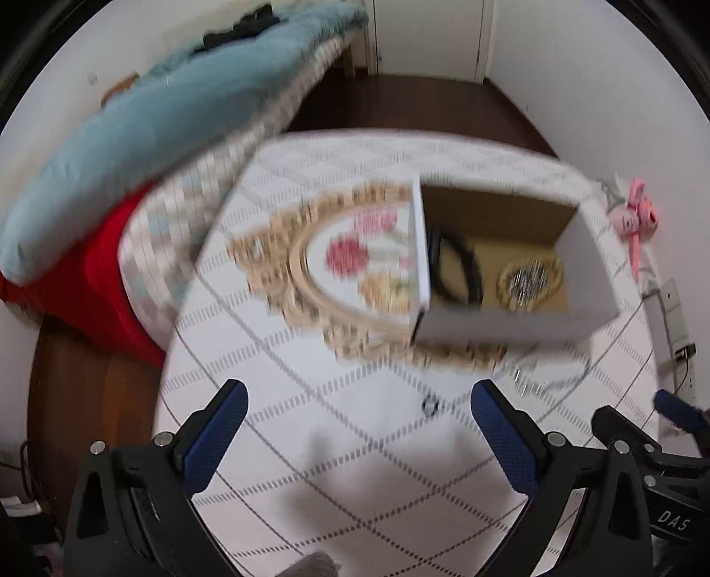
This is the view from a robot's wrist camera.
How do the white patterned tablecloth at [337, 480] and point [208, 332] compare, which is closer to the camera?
the white patterned tablecloth at [337, 480]
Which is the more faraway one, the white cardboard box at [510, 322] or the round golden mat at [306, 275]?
the round golden mat
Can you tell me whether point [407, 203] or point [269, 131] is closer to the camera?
point [407, 203]
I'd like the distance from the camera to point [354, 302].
~23.8 centimetres
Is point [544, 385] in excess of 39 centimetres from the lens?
no
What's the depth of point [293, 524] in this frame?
~15.5 centimetres
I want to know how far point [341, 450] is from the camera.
~18.4 centimetres
